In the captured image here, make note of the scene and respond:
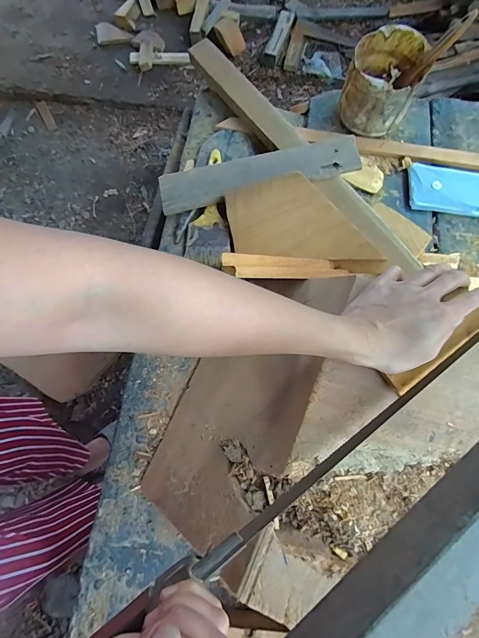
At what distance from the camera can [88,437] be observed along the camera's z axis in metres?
1.039

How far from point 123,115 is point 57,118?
0.925 feet

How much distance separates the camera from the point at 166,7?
1.563m

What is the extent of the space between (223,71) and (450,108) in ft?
1.430

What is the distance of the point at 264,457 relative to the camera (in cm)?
33.0

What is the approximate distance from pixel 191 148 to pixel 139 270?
50.1cm

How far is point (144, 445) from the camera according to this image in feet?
1.495

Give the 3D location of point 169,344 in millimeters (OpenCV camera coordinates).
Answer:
(-45, 16, 214)

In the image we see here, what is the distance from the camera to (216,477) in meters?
0.359

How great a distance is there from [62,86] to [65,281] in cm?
169.9

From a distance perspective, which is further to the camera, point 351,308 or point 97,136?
point 97,136

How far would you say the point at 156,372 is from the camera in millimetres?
486

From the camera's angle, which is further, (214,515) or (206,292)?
(214,515)

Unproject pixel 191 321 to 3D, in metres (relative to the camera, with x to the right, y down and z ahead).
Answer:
(-0.029, 0.001, 0.203)

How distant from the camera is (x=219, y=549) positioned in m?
0.262

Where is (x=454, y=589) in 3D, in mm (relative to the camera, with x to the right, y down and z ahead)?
(79, 100, 123)

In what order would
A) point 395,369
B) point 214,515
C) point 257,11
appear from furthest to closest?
point 257,11 > point 214,515 > point 395,369

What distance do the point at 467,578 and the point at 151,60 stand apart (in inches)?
71.86

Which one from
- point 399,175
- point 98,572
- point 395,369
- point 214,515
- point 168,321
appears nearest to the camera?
point 168,321

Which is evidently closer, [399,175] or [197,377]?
[197,377]

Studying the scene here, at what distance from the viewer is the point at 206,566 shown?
0.840ft

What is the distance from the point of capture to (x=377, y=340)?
29.0 centimetres

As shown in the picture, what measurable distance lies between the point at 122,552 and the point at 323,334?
0.386 m
